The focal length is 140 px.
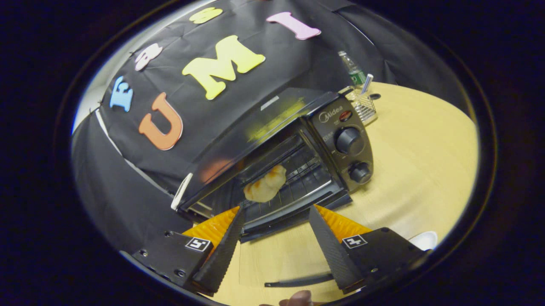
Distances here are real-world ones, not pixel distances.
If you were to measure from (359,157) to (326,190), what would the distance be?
0.09 metres

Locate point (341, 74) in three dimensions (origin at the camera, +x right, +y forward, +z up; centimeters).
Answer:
(35.7, 52.1, 48.4)

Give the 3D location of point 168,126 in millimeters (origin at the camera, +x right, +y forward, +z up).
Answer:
(-543, 535, 178)

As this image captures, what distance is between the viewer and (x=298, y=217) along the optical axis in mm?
228

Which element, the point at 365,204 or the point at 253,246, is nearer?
the point at 365,204

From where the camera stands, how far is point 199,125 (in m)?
0.57

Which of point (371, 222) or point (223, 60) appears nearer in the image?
point (371, 222)

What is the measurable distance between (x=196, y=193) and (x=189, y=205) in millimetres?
38

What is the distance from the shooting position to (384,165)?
203mm

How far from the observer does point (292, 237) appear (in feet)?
0.78

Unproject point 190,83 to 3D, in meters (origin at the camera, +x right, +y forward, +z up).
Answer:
(-0.402, 0.477, 0.397)

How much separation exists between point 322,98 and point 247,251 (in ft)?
1.32

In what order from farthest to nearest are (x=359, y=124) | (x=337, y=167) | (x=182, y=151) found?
(x=182, y=151) > (x=337, y=167) > (x=359, y=124)

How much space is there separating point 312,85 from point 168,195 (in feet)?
3.17

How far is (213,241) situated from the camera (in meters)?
0.07

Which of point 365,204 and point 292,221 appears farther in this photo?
point 292,221

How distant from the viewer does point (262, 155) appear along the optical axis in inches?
5.86

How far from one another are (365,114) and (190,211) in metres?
0.47

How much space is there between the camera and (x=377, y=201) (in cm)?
17.0

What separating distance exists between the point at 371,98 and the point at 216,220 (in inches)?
22.14

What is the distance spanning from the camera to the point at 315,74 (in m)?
0.52

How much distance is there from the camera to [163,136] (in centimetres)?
54.9

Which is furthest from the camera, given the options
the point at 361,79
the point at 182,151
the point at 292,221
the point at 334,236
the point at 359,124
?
the point at 182,151
